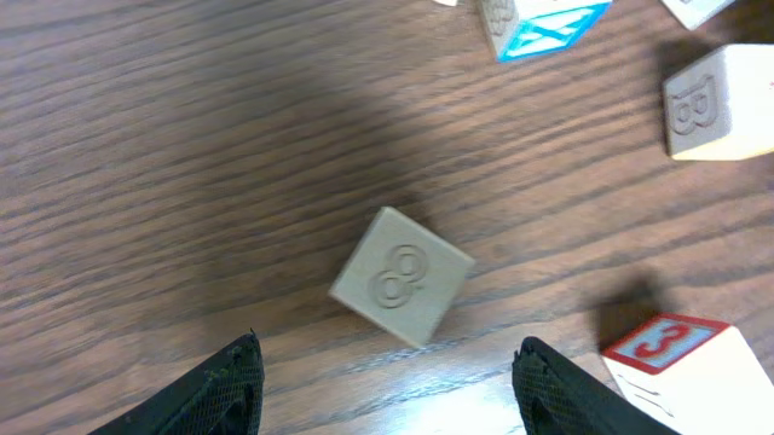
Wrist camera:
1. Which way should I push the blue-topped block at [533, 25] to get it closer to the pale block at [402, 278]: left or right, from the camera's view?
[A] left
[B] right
A
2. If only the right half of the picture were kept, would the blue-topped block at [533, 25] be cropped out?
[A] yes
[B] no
B
